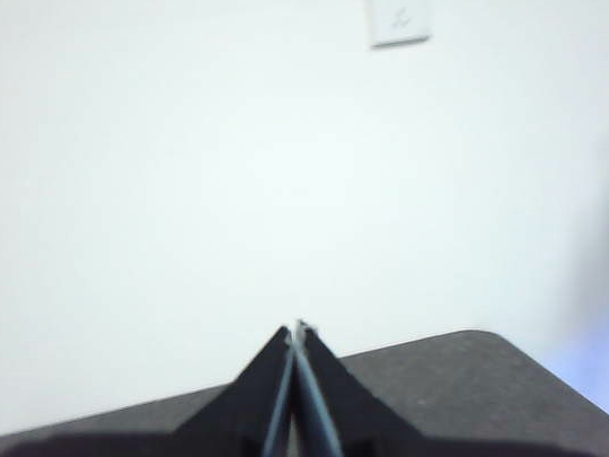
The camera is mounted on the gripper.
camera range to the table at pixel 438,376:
730 mm
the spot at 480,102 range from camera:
769 mm
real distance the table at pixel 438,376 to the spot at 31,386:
590 mm
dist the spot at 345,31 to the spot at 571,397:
565 mm
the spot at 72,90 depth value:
681 mm
